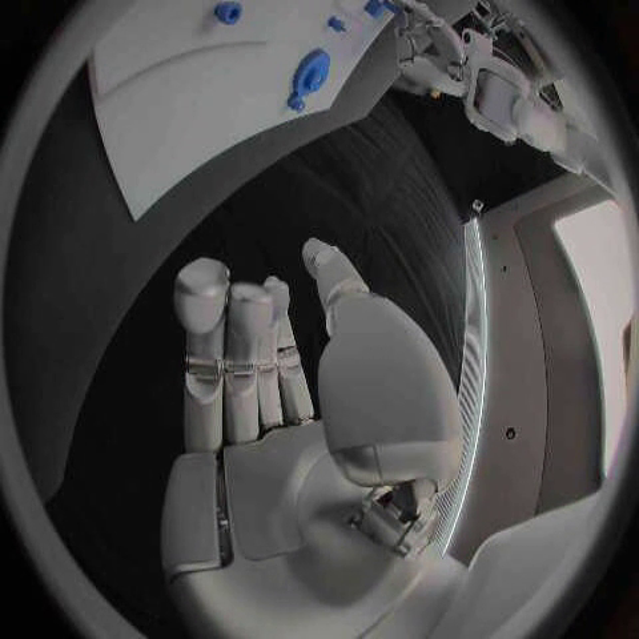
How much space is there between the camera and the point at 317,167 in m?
0.763

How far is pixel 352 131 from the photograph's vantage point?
95.4 centimetres

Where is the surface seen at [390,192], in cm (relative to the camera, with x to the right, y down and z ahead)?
(52.1, -68.9, 103.5)

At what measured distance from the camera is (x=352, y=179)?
0.868m

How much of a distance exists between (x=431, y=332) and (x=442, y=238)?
85.7 cm

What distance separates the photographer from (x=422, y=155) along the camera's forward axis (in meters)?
1.518

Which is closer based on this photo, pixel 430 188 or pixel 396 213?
pixel 396 213

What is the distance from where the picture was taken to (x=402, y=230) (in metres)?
1.031

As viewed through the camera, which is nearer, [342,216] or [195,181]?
[195,181]

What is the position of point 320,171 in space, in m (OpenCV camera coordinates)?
(0.030, -0.584, 0.768)

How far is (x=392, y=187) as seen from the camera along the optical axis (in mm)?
1053

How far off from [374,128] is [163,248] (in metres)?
1.658

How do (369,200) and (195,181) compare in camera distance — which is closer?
(195,181)

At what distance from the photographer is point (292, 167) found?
692 millimetres

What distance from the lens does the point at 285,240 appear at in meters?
0.641

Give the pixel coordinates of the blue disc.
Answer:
(309, 69)

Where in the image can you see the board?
(185,108)

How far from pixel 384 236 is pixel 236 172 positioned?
2.926 ft

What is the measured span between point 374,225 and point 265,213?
1.966ft
